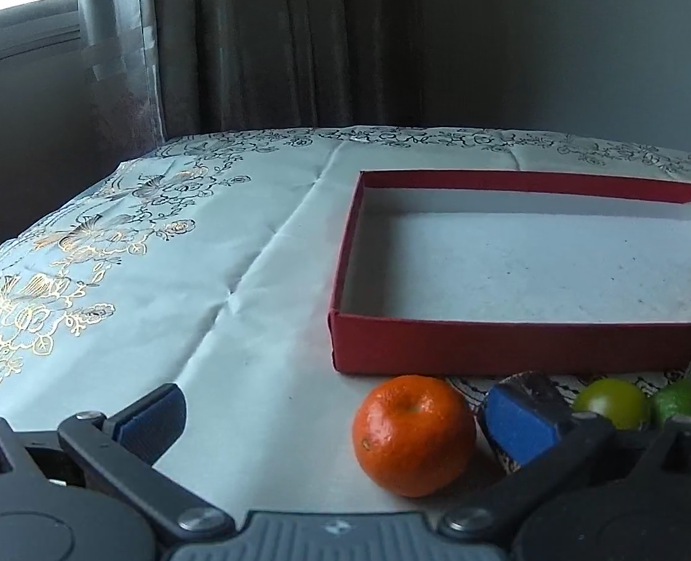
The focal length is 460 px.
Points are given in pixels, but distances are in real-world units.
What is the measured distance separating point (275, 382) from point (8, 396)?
15.4 centimetres

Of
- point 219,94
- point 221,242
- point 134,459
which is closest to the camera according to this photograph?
point 134,459

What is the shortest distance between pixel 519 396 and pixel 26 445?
130mm

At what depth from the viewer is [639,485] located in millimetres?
61

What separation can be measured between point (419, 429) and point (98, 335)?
0.198 m

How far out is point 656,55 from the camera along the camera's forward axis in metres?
0.854

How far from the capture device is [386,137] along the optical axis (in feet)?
1.852

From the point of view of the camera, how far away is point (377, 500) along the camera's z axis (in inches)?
6.04

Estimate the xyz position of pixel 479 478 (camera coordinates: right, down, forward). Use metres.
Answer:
(0.051, 0.075, 0.158)

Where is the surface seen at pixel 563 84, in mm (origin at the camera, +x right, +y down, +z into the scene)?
(581, -518, 1040)

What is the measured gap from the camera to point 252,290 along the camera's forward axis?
0.914ft

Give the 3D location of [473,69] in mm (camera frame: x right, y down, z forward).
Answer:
(363, -598, 1168)

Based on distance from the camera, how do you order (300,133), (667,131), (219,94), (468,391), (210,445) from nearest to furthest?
1. (210,445)
2. (468,391)
3. (300,133)
4. (219,94)
5. (667,131)

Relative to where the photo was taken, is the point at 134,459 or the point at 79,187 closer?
the point at 134,459

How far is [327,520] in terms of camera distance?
0.202 ft

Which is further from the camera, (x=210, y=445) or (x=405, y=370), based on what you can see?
(x=405, y=370)

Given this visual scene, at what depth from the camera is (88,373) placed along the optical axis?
0.215m

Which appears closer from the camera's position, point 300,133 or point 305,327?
point 305,327

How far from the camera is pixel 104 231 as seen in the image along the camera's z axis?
372 millimetres

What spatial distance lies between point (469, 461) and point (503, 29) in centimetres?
123.8

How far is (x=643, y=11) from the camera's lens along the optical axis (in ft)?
2.685

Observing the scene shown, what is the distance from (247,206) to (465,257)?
0.201m

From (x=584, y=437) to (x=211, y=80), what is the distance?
0.771 metres
